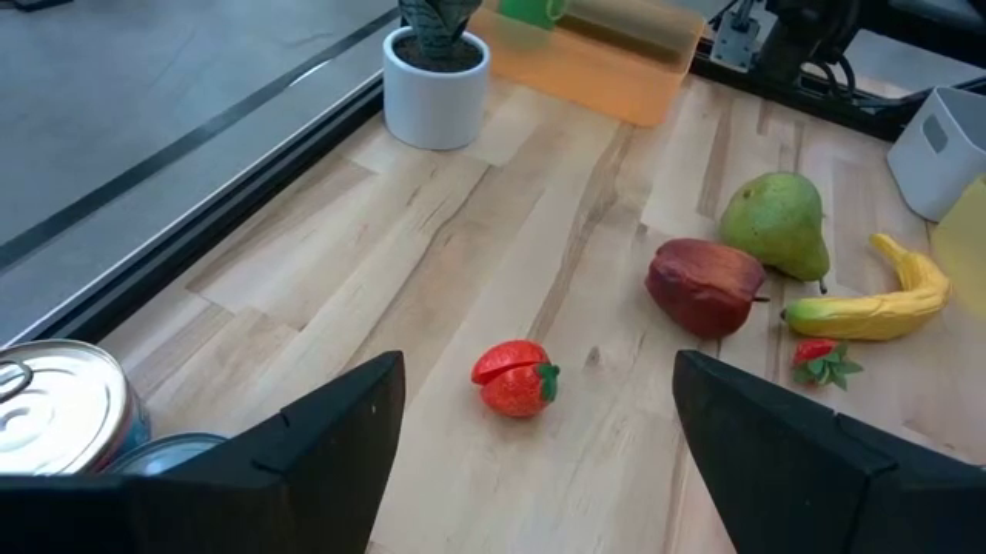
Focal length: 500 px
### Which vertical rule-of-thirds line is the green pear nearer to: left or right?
Right.

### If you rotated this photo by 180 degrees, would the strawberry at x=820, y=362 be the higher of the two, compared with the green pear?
Yes.

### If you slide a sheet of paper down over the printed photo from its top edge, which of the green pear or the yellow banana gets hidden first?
The green pear.

